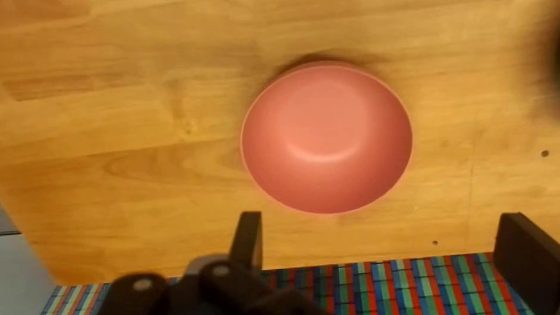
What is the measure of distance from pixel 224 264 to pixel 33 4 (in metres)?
0.432

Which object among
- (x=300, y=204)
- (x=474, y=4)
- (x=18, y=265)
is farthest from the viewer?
(x=18, y=265)

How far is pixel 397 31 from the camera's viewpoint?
43.1 centimetres

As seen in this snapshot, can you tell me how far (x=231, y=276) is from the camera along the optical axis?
11.1 centimetres

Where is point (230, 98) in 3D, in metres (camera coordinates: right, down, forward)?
(-0.054, -0.064, 0.480)

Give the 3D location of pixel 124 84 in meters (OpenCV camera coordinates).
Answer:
(-0.167, -0.078, 0.480)

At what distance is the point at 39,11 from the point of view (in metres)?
0.445

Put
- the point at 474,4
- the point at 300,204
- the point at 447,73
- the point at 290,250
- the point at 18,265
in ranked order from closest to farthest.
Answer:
the point at 474,4 < the point at 447,73 < the point at 300,204 < the point at 290,250 < the point at 18,265

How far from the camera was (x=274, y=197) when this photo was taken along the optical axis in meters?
0.485

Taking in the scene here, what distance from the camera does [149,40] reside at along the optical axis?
452mm

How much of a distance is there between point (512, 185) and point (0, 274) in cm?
150.7

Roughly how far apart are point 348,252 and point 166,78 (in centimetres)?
32.4

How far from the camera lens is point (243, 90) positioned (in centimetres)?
47.4

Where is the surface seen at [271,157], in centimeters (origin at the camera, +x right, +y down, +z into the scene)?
(-0.9, 0.0, 49.7)

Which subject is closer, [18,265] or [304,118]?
[304,118]

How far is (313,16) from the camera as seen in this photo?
1.408 ft

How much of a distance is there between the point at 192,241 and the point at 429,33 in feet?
1.286

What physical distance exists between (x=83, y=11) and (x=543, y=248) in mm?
448

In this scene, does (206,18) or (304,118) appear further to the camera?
(304,118)

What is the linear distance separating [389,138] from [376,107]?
3.6cm

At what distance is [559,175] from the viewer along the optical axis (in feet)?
1.651

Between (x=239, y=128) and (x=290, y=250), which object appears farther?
(x=290, y=250)

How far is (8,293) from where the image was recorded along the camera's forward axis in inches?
52.44
